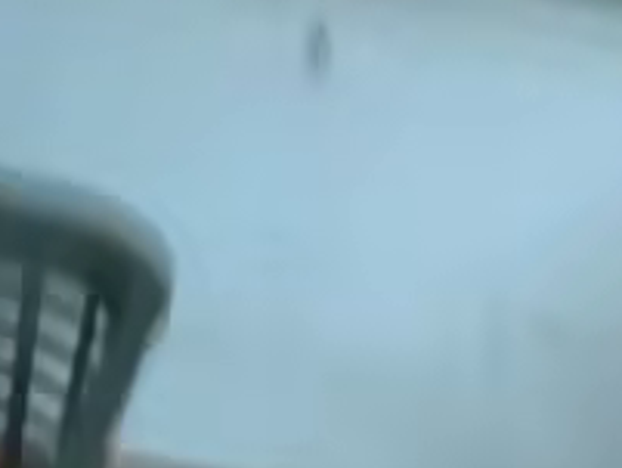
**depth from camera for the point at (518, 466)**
It's roughly 70.5 cm from the lens.

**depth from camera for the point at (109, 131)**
It's roughly 61.4 cm from the lens.

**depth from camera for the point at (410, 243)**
It's roughly 63.2 cm from the lens.

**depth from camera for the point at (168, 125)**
It's roughly 60.9 cm from the lens.

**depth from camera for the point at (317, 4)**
It's roughly 57.2 cm from the lens.

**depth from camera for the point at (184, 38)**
It's roughly 58.5 cm from the lens.

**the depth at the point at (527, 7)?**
About 56.4 cm.

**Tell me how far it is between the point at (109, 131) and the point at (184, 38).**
My estimate is 7.5 cm.

